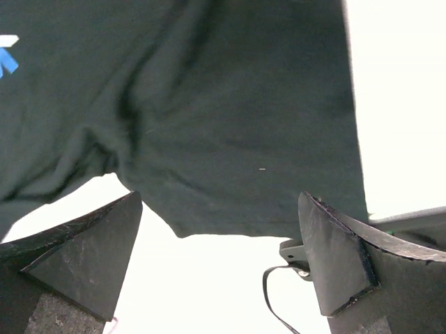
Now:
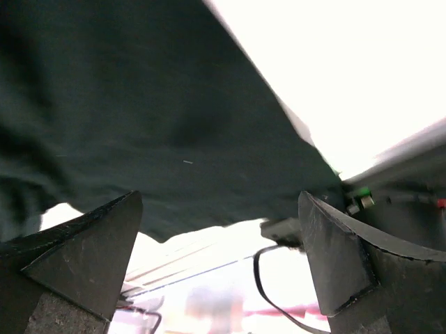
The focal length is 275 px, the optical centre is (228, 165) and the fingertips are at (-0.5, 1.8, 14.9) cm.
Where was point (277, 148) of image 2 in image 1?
[335, 178]
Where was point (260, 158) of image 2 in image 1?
[318, 182]
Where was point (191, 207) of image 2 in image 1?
[231, 210]
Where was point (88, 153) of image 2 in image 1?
[172, 135]
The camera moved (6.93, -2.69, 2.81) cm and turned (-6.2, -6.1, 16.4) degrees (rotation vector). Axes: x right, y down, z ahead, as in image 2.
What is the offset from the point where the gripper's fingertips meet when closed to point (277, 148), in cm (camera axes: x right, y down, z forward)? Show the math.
Match in image 1: (335, 178)
Lens distortion: small
With the camera's turn undone = (335, 178) rotated by (6.2, 6.1, -16.4) degrees = (366, 112)
Shift in x = 366 - 277 = 89 px
Pixels from centre = 366 - 228 = 138 px
Depth = (focal length * move right - pixels from centre * move ahead) / shift = (275 * 6.93 - 138 * 2.81) / 89 = (1905.75 - 387.78) / 89 = 1517.97 / 89 = 17.1 cm
Right of the camera = (x - centre x) * depth / focal length = (277 - 228) * 17.1 / 275 = 3.0 cm
Down from the camera = (y - centre y) * depth / focal length = (148 - 165) * 17.1 / 275 = -1.1 cm
Offset = (right, down, depth) - fingertips = (3.0, -1.1, 17.1) - (-0.5, 1.8, 14.9) = (3.5, -2.9, 2.2) cm
Between the fingers? no
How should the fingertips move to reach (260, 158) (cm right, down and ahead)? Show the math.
Match in image 1: (318, 182)
Lens distortion: small
With the camera's turn undone = (318, 182) rotated by (6.2, 6.1, -16.4) degrees = (349, 121)
Shift in x = 349 - 260 = 89 px
Pixels from centre = 349 - 228 = 121 px
Depth = (focal length * move right - pixels from centre * move ahead) / shift = (275 * 6.93 - 121 * 2.81) / 89 = (1905.75 - 340.01) / 89 = 1565.74 / 89 = 17.6 cm
Right of the camera = (x - centre x) * depth / focal length = (260 - 228) * 17.6 / 275 = 2.0 cm
Down from the camera = (y - centre y) * depth / focal length = (158 - 165) * 17.6 / 275 = -0.4 cm
Offset = (right, down, depth) - fingertips = (2.0, -0.4, 17.6) - (-0.5, 1.8, 14.9) = (2.5, -2.2, 2.7) cm
Between the fingers? no
